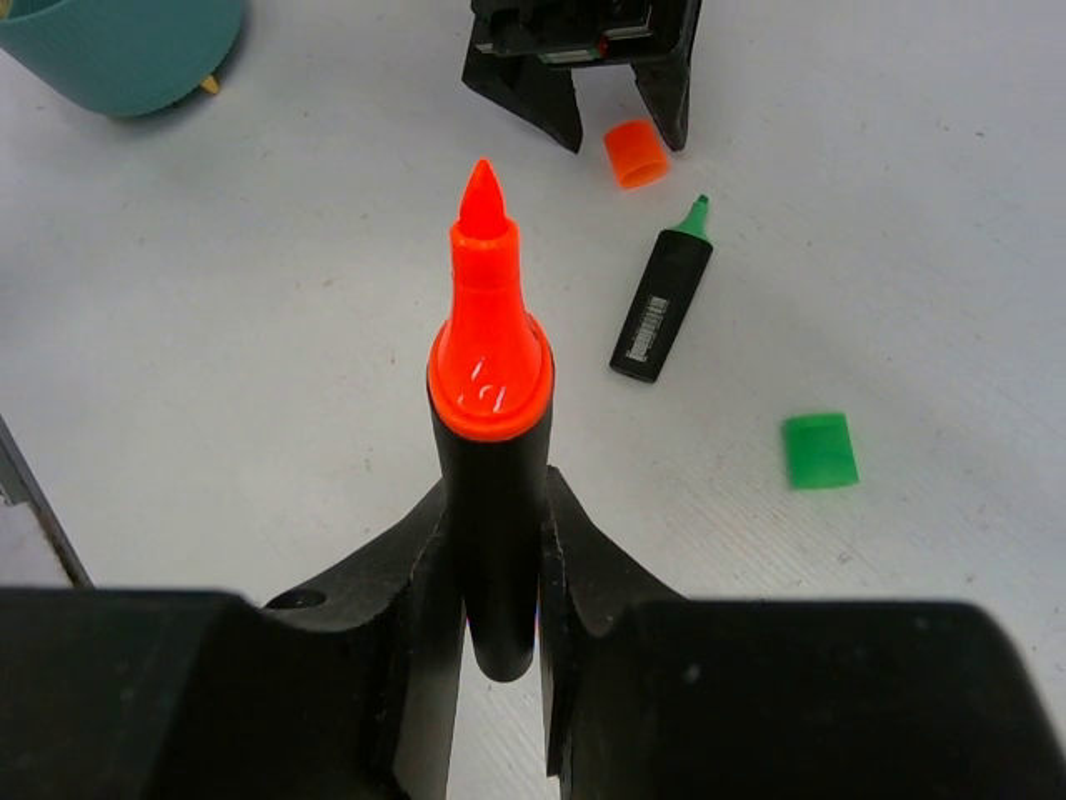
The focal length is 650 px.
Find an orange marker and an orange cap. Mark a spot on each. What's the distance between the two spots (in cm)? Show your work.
Orange marker: pixel (490, 374), depth ~ 7.8 cm
Orange cap: pixel (638, 157), depth ~ 33.7 cm
Gap in the image plane ~ 14.0 cm
Depth gap = 33.7 - 7.8 = 25.9 cm
Total distance = sqrt(gap in the image plane**2 + depth gap**2) = sqrt(14.0**2 + 25.9**2) = 29.4 cm
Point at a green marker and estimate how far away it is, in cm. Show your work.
Pixel: (683, 249)
Edge pixels: (644, 276), (693, 296)
Size in the image = sqrt((693 - 644)**2 + (296 - 276)**2) = 53 px
Actual size ~ 2.5 cm
Depth = focal length * actual size / size in the image = 650 * 2.5 / 53 = 30.7 cm
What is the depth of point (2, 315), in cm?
42.1
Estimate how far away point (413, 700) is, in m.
0.069
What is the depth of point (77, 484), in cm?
37.0
